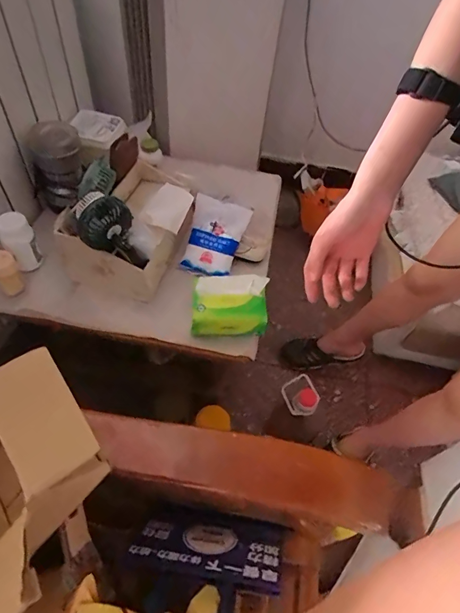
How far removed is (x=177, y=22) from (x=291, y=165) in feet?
2.405

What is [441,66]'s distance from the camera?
0.379 m

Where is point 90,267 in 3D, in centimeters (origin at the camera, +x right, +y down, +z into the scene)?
(-24.7, -6.9, 67.4)

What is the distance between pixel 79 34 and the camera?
1043 mm

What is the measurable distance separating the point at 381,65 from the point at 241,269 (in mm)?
1205

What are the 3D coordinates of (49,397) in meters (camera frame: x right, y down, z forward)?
(-0.150, 0.076, 0.316)

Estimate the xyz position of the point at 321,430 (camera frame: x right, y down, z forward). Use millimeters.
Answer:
(268, 363, 1113)

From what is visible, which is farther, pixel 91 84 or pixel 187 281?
pixel 91 84

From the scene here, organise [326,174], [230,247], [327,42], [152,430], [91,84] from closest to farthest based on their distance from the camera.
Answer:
[152,430] < [230,247] < [91,84] < [327,42] < [326,174]

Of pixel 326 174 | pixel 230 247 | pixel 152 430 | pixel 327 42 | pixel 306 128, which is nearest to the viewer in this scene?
pixel 152 430

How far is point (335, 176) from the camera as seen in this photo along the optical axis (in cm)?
171.7

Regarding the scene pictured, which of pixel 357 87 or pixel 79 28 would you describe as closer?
pixel 79 28

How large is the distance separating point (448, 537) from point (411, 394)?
3.674ft

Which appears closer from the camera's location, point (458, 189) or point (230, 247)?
point (230, 247)

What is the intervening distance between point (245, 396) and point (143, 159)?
70.7 centimetres

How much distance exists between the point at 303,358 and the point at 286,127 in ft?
2.853

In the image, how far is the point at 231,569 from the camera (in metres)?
0.534

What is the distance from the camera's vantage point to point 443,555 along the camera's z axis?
16.9 centimetres

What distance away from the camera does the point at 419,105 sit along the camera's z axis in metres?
0.394

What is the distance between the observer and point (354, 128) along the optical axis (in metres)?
1.519

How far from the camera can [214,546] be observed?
0.585 m

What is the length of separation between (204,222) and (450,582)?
2.351 ft

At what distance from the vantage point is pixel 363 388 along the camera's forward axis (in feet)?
3.900
